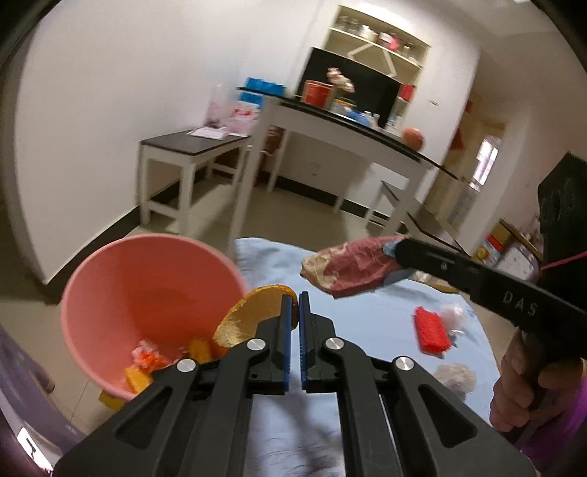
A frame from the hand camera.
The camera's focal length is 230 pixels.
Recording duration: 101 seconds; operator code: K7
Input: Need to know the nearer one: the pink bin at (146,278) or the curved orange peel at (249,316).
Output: curved orange peel
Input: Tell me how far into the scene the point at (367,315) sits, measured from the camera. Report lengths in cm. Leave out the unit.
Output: 33.5
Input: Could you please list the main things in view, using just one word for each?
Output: Bowl, table, gripper, hand, shelf
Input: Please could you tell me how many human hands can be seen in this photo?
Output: Just one hand
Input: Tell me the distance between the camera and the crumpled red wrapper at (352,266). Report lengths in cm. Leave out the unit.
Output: 16.9
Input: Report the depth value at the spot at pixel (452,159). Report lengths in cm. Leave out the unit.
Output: 272.3
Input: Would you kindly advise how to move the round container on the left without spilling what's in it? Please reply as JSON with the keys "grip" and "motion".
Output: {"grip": "hold the rim firmly on opposite sides", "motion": "lift slowly and keep it level"}
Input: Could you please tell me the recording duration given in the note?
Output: 101 seconds
